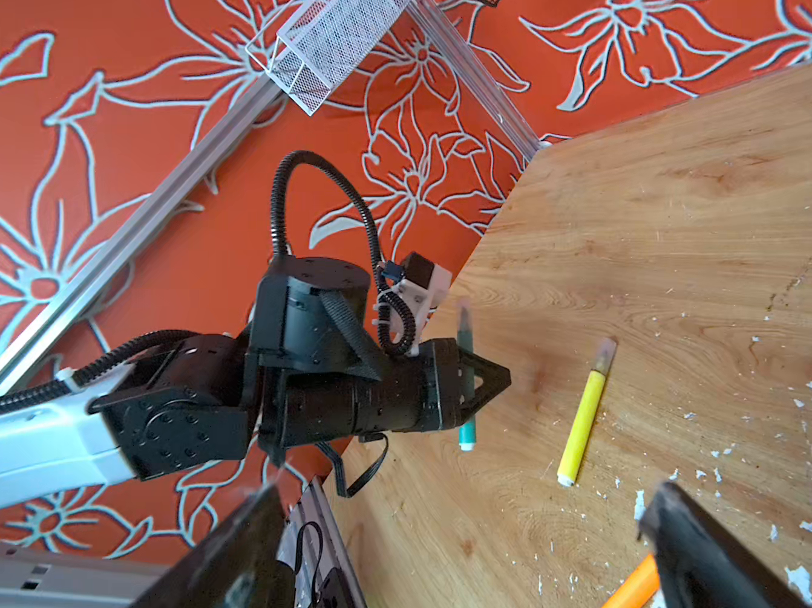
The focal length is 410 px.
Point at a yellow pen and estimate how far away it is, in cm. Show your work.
Pixel: (578, 436)
Edges: (563, 485), (611, 338)
Size in the image = √((611 − 563)² + (485 − 338)²) = 155 px
Real size ≈ 13.7 cm
Distance from the camera = focal length × real size ÷ size in the image = 410 × 13.7 ÷ 155 = 36.2 cm
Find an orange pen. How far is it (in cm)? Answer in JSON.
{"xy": [643, 582], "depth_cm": 26.2}
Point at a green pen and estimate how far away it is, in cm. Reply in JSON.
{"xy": [469, 443], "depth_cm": 38.3}
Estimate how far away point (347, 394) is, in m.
0.294
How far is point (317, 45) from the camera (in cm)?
52.5
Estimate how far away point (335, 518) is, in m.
0.572
